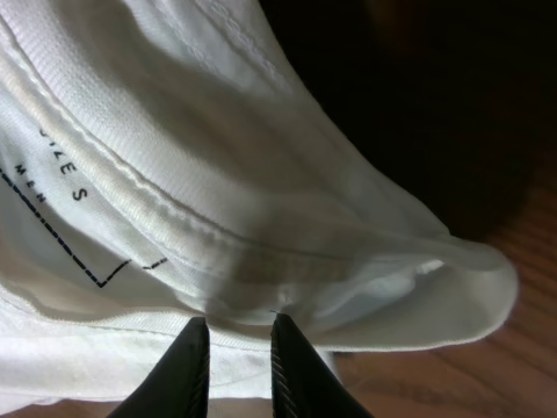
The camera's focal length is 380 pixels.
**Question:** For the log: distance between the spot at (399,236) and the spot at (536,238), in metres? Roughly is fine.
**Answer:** approximately 0.04 metres

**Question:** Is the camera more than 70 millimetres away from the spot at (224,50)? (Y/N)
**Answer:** Y

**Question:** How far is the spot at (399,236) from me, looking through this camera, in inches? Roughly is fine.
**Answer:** approximately 4 inches

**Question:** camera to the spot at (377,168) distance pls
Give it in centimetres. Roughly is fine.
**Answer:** approximately 11 centimetres

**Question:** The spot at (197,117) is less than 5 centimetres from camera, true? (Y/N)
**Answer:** N

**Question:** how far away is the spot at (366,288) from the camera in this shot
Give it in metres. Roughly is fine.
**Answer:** approximately 0.12 metres

